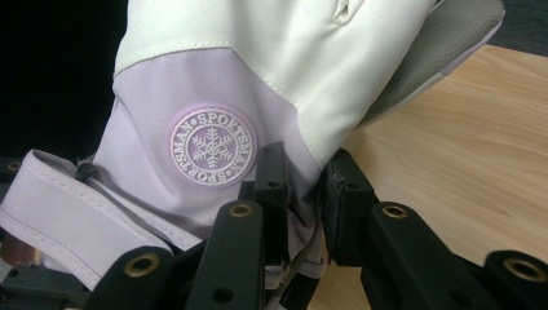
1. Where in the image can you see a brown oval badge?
Not found
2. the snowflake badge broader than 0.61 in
Yes
